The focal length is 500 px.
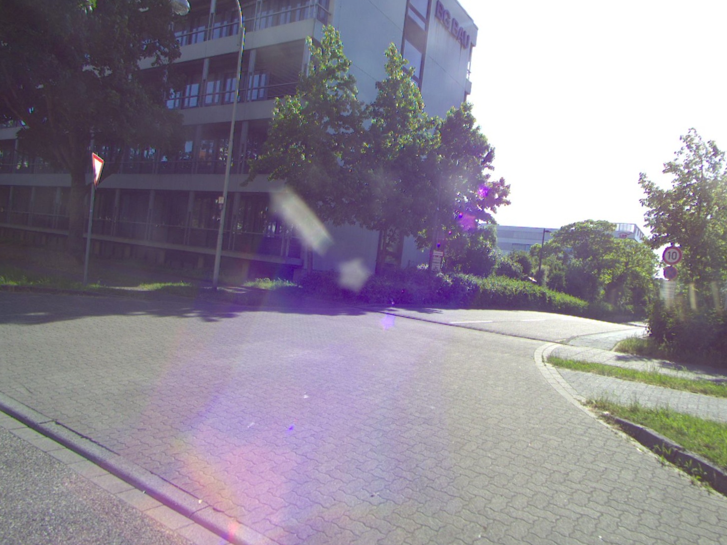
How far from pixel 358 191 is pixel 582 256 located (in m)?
40.5

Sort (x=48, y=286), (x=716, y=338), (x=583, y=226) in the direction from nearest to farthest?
(x=716, y=338), (x=48, y=286), (x=583, y=226)

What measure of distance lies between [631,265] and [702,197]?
179ft

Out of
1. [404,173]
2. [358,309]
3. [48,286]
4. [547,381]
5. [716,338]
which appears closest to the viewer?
[547,381]

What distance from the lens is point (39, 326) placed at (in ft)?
26.1

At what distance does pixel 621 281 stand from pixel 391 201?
56.7 metres

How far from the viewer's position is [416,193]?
62.7 ft

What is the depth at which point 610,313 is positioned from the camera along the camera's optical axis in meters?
51.6

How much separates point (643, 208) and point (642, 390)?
13885 millimetres

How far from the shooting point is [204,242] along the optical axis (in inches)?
1149

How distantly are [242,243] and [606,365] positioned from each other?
22052 mm

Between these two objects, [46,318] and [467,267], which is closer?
[46,318]

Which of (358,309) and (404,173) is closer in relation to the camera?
(358,309)

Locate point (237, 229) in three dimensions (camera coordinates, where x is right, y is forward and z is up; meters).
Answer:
(-6.36, 26.13, 2.13)

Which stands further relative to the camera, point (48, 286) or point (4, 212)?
point (4, 212)

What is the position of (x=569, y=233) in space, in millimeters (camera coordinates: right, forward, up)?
(22743, 52908, 4141)

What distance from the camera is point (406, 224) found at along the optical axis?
18.6 meters

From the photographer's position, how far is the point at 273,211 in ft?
88.4

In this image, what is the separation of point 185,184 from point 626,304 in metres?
68.8

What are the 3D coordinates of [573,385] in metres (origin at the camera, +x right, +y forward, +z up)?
(3.00, 6.78, -1.54)

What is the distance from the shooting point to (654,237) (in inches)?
678

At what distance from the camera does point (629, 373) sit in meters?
7.67

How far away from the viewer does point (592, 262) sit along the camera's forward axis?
53.2 meters
